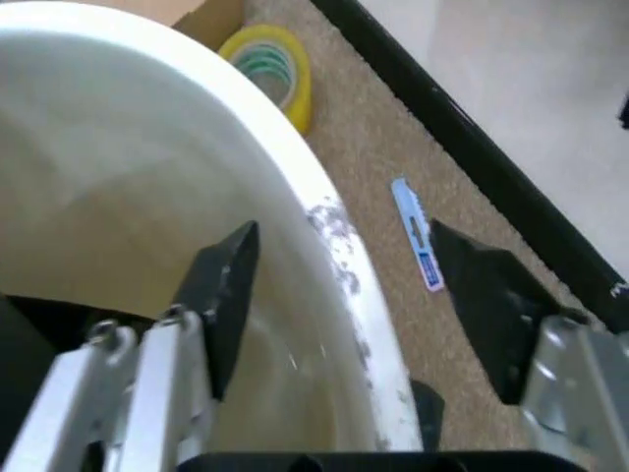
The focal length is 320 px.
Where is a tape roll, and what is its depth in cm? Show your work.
Position in the image: (262, 49)
Edge pixels: (240, 29), (310, 96)
Size in pixels = √((310 − 240)² + (96 − 29)²) = 97 px
Real size ≈ 11.3 cm
Distance from the camera = focal length × real size ÷ size in pixels = 320 × 11.3 ÷ 97 = 37.3 cm
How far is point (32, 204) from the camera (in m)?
0.171
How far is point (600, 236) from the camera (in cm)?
29.4
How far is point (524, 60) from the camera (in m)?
0.271
